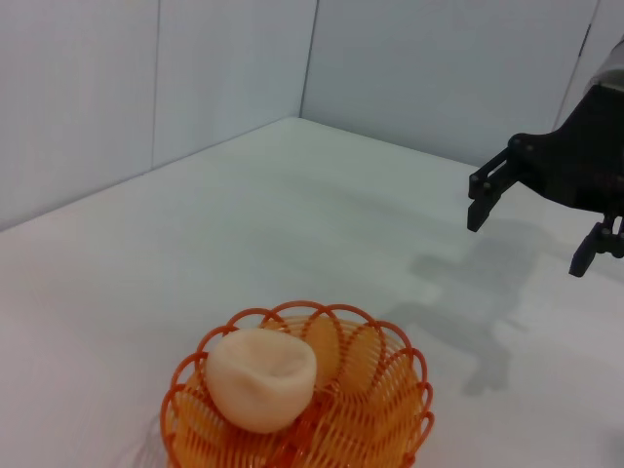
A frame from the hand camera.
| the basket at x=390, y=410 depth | 34.2 cm |
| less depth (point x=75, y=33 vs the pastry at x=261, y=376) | The pastry at x=261, y=376 |
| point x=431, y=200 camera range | 75.0 cm |
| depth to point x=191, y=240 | 54.6 cm |
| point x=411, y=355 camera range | 35.2 cm |
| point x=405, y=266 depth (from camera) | 57.4 cm |
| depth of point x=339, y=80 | 97.7 cm |
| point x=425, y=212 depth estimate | 70.9 cm |
